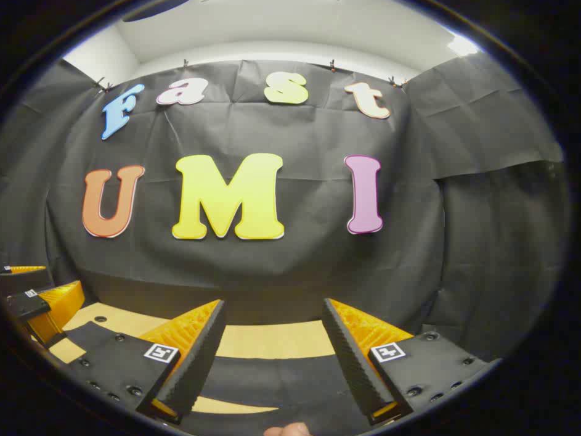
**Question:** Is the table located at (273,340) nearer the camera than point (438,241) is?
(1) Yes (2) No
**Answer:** 1

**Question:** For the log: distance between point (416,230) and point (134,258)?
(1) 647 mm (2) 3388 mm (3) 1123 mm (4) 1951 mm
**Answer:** 3

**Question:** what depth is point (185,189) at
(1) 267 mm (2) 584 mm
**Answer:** 2

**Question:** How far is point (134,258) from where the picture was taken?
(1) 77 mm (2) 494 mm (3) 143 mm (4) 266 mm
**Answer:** 2

